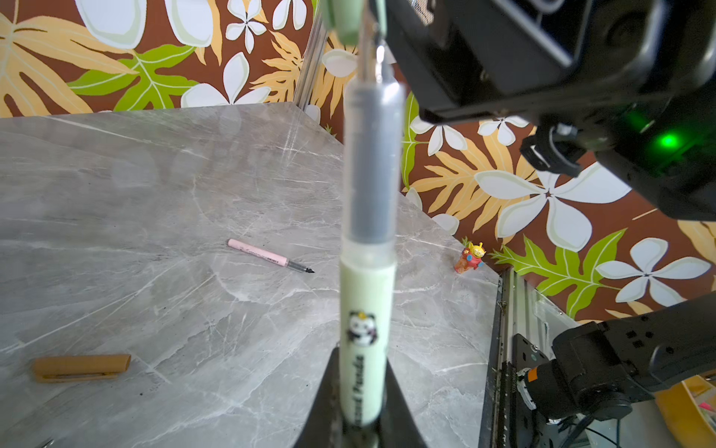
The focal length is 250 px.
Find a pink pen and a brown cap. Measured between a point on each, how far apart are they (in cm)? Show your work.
Pink pen: pixel (271, 257), depth ≈ 35.2 cm
Brown cap: pixel (81, 366), depth ≈ 20.4 cm
Offset in the image plane ≈ 12.3 cm
Depth offset = 35.2 - 20.4 = 14.8 cm
Total distance = sqrt(offset in the image plane^2 + depth offset^2) = sqrt(12.3^2 + 14.8^2) = 19.2 cm
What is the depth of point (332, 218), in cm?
47.2
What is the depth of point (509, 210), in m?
0.592
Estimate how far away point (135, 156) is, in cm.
37.1
